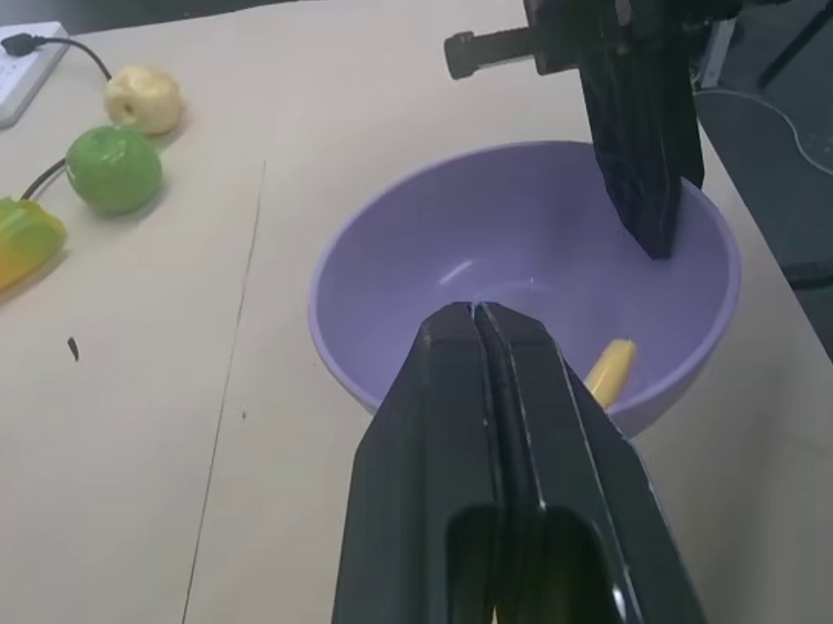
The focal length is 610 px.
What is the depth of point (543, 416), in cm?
6.4
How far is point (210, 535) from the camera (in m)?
0.31
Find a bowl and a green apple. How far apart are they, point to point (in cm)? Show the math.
Bowl: at (513, 226), depth ≈ 25.3 cm
Green apple: at (114, 164), depth ≈ 46.6 cm
Offset in the image plane ≈ 28.7 cm
Depth offset = 46.6 − 25.3 = 21.3 cm
Total distance = √(offset in the image plane² + depth offset²) = √(28.7² + 21.3²) = 35.7 cm
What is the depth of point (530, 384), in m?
0.07
